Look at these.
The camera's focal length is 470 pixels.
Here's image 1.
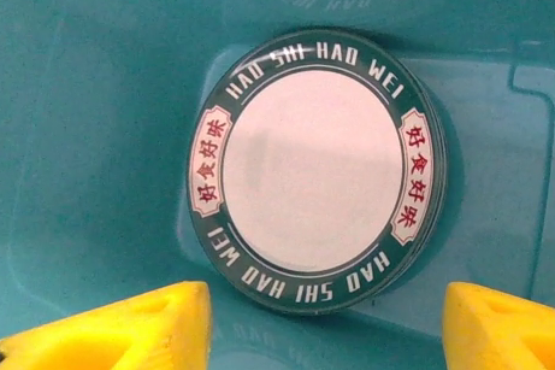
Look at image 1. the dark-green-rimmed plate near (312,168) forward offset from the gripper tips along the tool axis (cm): 20
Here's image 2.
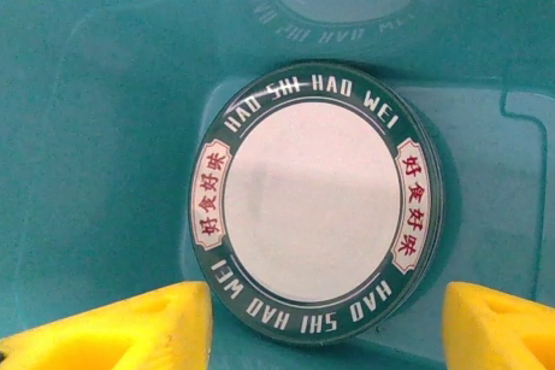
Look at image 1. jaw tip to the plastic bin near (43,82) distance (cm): 26
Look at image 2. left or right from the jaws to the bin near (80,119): left
